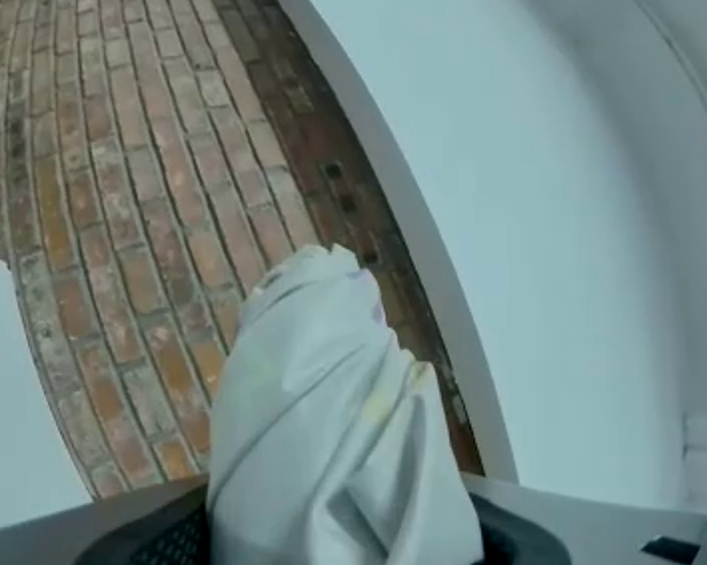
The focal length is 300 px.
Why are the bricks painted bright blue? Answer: They aren't; they're reddish-brown and tan.
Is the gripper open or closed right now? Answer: Can't tell; pale fabric hides it.
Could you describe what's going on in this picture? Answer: A bunched, pale fabric-like item with faint coloured patches rises from the bottom centre, in front of the dark parts at the edge of the view. Behind it is a stretch of weathered reddish-brown and tan brick, with smooth whitish surfaces on either side. The wide lens makes the straight lines look curved.
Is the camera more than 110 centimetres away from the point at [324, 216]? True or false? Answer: false
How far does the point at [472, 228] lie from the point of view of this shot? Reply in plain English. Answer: Around 52.8 centimetres.
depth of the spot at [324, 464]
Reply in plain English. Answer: About 6.4 centimetres.
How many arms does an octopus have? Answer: Eight.
